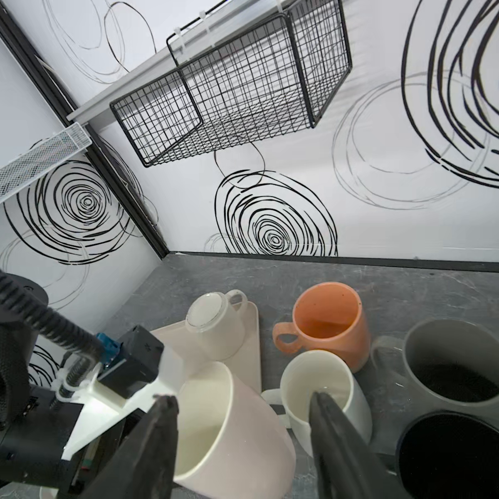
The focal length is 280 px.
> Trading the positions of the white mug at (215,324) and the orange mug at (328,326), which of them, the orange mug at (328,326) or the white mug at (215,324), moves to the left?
the orange mug
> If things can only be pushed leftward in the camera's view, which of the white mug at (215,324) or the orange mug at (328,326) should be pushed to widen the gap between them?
the white mug
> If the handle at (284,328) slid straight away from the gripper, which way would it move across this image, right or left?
right
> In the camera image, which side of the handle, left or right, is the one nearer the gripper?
left
